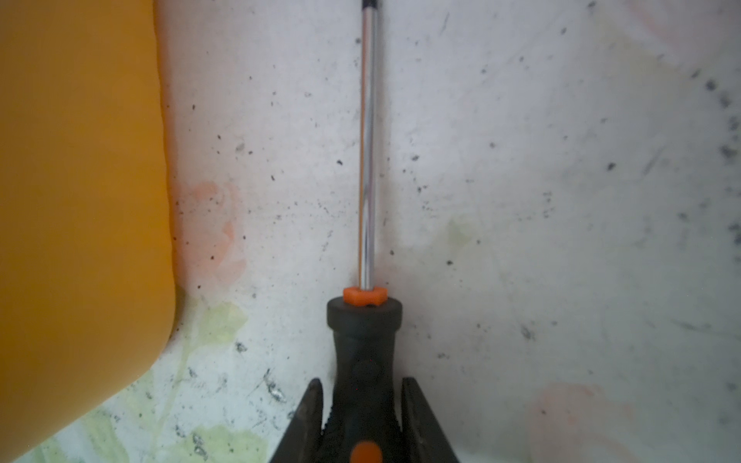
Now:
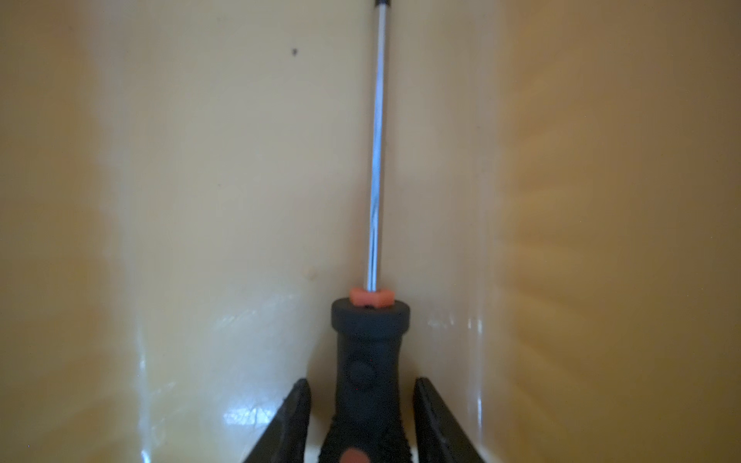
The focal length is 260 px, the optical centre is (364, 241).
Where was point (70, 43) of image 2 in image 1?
out of view
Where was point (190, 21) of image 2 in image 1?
out of view
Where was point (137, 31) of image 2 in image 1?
out of view
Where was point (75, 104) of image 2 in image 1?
out of view
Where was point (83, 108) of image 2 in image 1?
out of view
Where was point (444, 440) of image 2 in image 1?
on the gripper
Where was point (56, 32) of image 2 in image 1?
out of view
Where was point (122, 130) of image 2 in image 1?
out of view
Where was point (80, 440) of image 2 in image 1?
out of view
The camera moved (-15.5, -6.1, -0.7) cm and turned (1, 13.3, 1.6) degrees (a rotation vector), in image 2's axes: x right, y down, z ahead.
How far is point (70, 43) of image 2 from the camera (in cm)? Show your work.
In image 1: out of view, so can't triangulate
Depth by eye ≈ 8.4 cm
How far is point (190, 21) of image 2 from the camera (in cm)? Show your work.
In image 1: out of view, so can't triangulate
Depth by eye ≈ 8.8 cm
